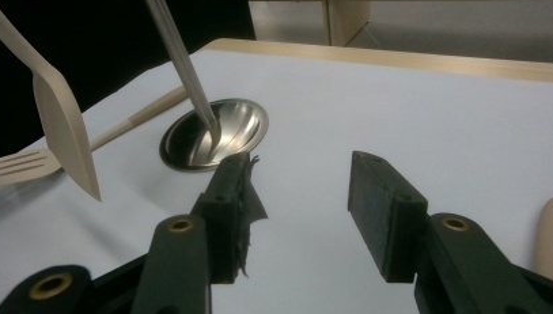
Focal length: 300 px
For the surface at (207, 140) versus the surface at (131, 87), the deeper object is the surface at (131, 87).
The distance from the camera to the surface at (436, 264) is 6.3 cm.
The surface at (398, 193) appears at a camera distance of 7.3 cm.
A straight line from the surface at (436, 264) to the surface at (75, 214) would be 37.2 cm long.
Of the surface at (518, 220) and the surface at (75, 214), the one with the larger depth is the surface at (75, 214).
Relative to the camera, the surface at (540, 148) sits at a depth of 27.0 cm.
